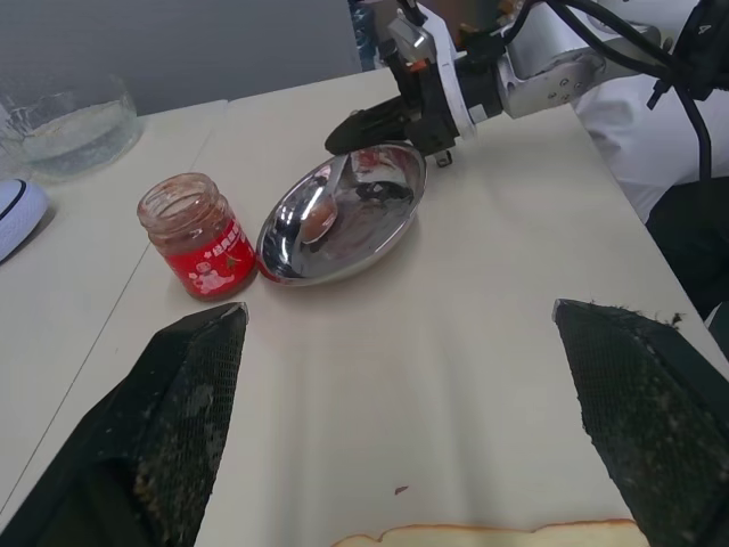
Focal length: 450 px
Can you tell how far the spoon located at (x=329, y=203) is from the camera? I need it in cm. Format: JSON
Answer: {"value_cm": 35.6}
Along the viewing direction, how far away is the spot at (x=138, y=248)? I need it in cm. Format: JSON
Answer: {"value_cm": 39.4}
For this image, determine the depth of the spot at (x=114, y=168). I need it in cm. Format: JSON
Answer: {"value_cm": 53.4}
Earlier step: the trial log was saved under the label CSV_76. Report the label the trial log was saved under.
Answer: The trial log was saved under the label CSV_76.
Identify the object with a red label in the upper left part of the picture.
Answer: It is an open glass jar with a red label.
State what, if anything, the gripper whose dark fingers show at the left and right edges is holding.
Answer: The gripper isn't holding anything between its fingers.
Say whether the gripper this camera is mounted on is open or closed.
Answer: The gripper is open.
